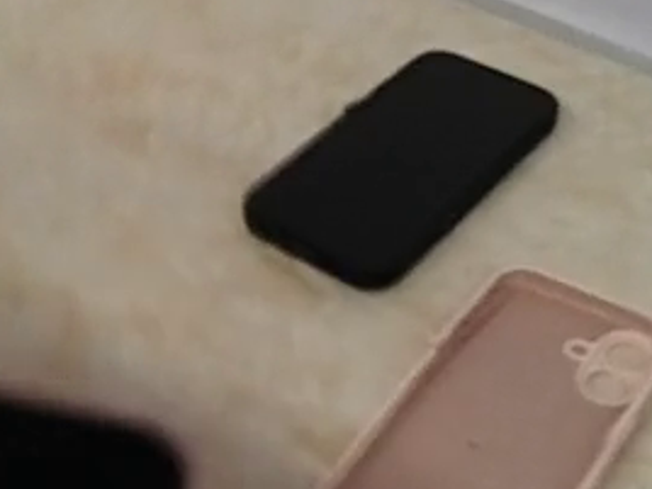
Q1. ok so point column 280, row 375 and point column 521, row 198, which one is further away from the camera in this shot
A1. Point column 521, row 198.

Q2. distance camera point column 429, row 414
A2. 44.2 centimeters.

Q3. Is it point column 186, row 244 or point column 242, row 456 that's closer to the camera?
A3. Point column 242, row 456.

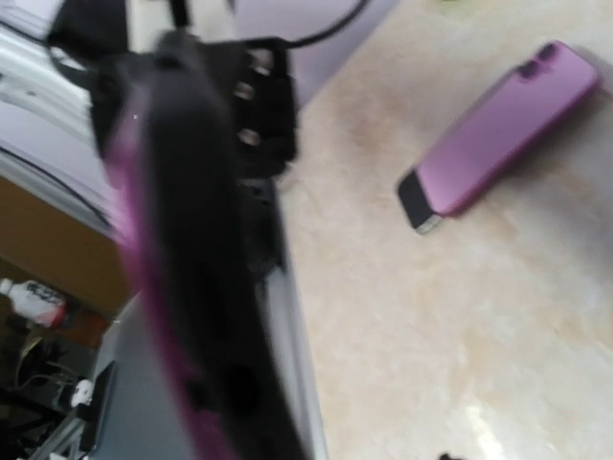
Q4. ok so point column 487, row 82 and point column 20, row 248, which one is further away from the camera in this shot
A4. Point column 20, row 248.

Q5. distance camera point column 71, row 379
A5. 313.4 centimeters.

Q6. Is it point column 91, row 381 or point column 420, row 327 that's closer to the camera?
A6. Point column 420, row 327.

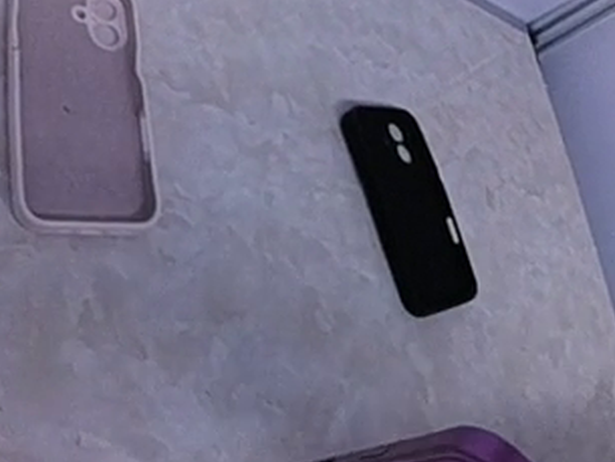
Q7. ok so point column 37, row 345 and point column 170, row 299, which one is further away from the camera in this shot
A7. Point column 170, row 299.

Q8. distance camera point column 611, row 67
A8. 77.6 centimeters.

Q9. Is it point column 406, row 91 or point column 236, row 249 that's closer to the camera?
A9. Point column 236, row 249.

